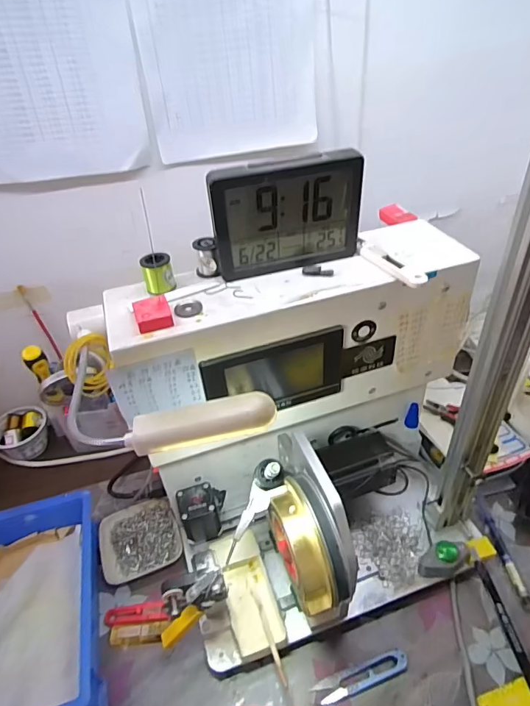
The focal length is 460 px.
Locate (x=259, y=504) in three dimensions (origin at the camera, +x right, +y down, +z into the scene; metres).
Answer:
(-0.005, 0.146, 0.438)

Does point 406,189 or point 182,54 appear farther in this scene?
point 406,189

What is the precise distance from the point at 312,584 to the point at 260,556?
0.529ft

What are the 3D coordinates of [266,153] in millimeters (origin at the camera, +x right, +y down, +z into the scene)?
(3, -273, 621)

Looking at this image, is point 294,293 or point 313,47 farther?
point 313,47

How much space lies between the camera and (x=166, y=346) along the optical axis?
0.38m

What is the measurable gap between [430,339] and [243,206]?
0.24 metres

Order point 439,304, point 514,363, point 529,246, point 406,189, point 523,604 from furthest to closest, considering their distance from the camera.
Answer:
point 406,189 → point 523,604 → point 439,304 → point 514,363 → point 529,246

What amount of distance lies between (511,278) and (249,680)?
0.47m

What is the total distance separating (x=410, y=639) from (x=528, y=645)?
4.71 inches

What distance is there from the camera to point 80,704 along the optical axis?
417 mm

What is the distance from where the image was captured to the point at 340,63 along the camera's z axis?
1.896 feet

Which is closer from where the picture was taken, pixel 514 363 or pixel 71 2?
pixel 514 363

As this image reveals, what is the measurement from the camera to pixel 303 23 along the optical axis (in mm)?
540

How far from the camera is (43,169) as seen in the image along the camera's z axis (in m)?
0.55

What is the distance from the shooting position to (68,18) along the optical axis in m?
0.48

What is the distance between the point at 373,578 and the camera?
0.53 metres

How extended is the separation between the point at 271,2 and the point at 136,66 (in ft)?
0.56

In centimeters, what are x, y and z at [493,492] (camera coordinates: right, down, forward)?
(31.2, 19.0, 61.9)

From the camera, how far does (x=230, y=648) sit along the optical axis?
48.8cm

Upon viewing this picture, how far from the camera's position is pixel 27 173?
54.3cm

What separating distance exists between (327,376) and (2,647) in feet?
1.55

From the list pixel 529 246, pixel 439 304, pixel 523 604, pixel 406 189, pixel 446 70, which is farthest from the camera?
pixel 406 189
